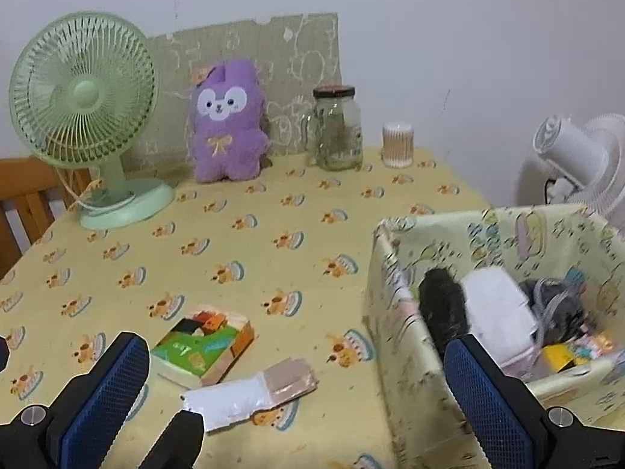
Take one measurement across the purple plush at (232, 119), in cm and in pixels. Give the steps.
Physical size ≈ 12.0 cm
Edge pixels: (192, 122), (260, 118)
Apparent size = √((260 − 192)² + (122 − 118)²) = 68 px
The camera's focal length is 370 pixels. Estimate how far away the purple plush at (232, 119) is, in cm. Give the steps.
Depth = focal length × physical size / apparent size = 370 × 12.0 / 68 = 65.3 cm
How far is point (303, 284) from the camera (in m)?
0.363
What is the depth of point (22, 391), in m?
0.247
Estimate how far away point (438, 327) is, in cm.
19.4
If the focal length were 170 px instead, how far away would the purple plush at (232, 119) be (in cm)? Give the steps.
Depth = focal length × physical size / apparent size = 170 × 12.0 / 68 = 30.0 cm
